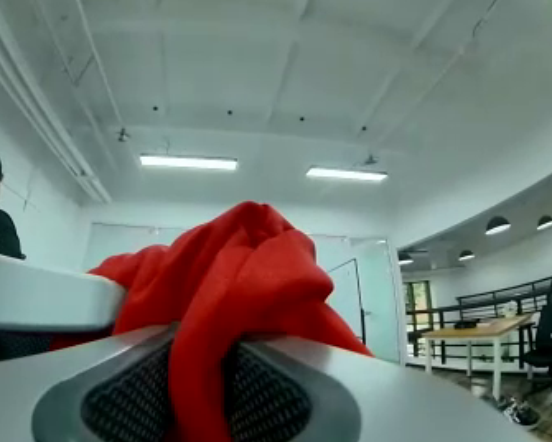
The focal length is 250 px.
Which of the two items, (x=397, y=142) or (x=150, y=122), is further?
(x=397, y=142)

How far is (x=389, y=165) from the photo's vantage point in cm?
474.9

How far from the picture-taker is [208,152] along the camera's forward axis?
12.637 ft

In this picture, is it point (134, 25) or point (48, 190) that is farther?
point (48, 190)

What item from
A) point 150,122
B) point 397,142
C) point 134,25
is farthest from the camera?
point 397,142

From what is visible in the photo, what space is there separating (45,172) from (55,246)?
1081mm

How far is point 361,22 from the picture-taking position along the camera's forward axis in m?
2.36

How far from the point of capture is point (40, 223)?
2232 mm

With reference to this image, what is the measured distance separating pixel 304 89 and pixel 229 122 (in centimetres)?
117.6

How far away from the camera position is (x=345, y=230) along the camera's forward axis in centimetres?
480.8

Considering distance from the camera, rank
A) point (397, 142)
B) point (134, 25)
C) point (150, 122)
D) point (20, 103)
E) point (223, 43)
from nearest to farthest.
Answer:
1. point (20, 103)
2. point (134, 25)
3. point (223, 43)
4. point (150, 122)
5. point (397, 142)

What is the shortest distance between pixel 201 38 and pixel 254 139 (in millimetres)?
1701

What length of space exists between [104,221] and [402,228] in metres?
5.48

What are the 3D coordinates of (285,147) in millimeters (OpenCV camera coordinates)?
(188, -1169, 3978)

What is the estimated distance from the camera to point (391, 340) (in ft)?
14.77

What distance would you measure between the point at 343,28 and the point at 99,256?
4.63 meters

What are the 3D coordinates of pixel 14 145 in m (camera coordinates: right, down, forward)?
(-2.812, -0.807, 1.656)

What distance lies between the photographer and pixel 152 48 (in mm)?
2199

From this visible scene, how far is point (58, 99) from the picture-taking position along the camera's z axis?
215.4 centimetres

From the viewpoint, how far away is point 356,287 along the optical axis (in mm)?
3008

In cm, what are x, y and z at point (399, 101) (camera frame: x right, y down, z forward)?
(191.9, -169.6, 350.2)

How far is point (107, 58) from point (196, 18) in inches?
48.06

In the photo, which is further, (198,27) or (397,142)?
(397,142)
